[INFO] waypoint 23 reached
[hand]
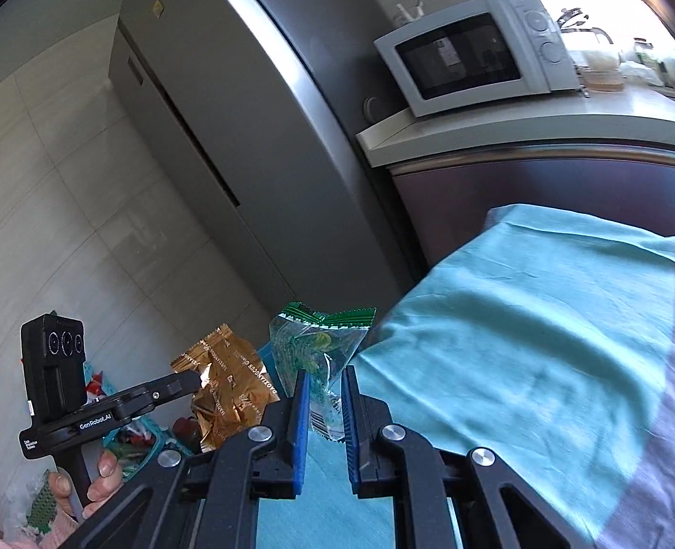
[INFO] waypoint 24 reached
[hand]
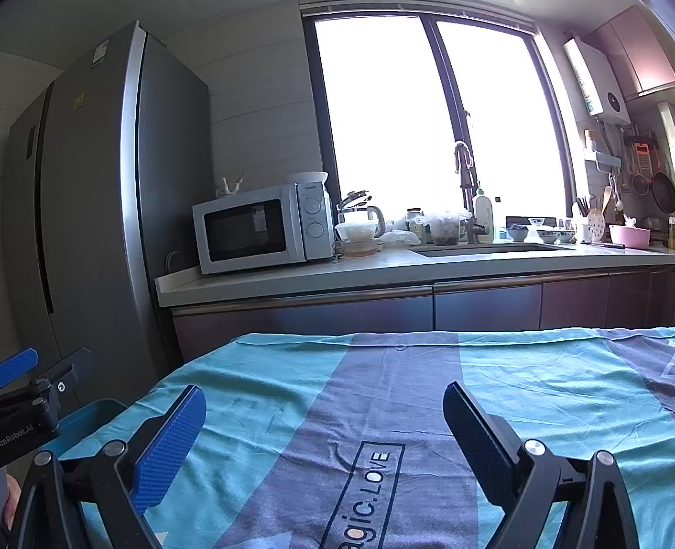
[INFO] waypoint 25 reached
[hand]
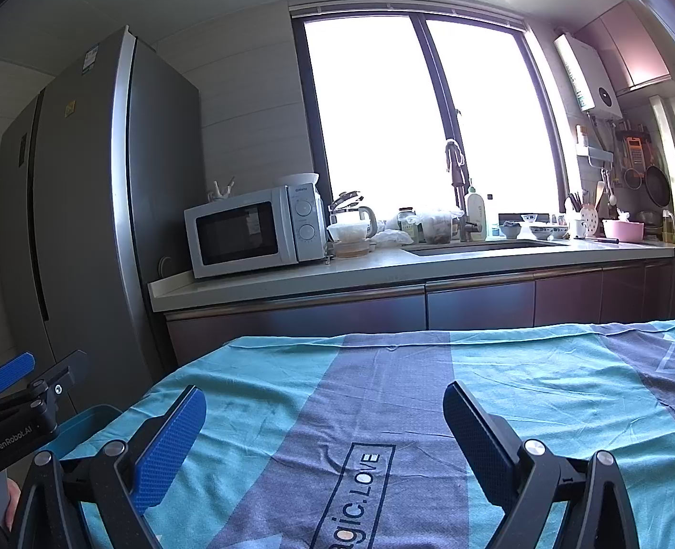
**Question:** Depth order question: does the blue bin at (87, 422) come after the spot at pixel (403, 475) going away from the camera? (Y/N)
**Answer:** Y.

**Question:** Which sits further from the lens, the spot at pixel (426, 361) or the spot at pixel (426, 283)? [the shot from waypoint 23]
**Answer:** The spot at pixel (426, 283).

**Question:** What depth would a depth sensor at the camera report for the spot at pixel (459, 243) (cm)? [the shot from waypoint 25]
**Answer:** 114.2 cm.

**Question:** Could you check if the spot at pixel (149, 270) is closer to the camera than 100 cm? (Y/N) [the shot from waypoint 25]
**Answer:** Y.

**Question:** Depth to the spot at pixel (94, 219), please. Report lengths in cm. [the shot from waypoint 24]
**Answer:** 61.4 cm.

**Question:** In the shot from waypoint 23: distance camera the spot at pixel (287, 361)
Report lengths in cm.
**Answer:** 14.1 cm.

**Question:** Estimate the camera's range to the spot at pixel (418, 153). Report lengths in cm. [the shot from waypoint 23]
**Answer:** 56.0 cm.

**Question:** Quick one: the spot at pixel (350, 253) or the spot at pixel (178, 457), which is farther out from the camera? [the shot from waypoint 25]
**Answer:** The spot at pixel (350, 253).

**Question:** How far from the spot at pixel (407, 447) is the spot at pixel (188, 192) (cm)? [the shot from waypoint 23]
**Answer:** 129.9 cm.

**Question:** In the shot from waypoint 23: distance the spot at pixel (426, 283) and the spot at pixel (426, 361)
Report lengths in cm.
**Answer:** 9.4 cm.

